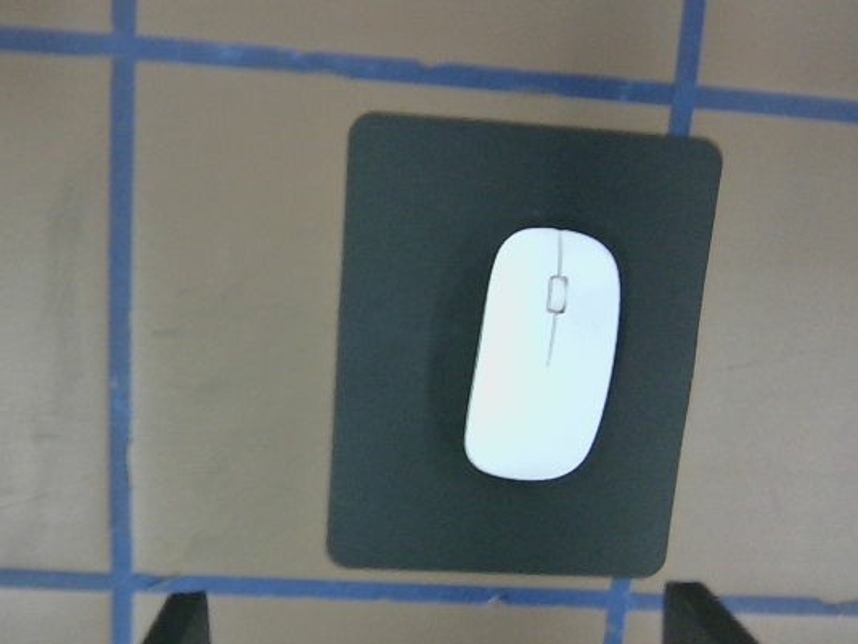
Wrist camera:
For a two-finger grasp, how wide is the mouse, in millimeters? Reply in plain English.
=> Close to 57 mm.
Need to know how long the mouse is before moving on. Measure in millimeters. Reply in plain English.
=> 109 mm end to end.
